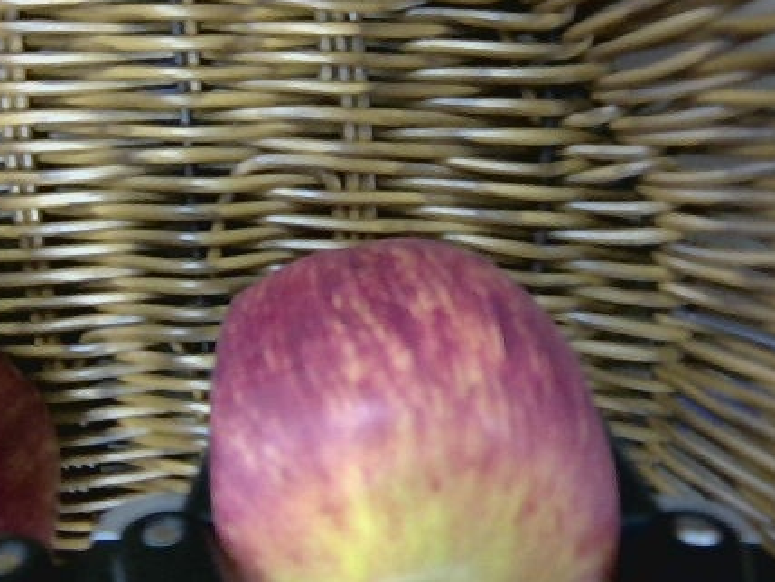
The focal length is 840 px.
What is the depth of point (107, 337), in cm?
16.8
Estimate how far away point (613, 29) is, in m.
0.144
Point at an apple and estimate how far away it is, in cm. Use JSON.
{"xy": [410, 454], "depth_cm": 9.8}
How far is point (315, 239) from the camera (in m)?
0.162
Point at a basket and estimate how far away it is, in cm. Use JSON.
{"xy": [121, 29], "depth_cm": 15.2}
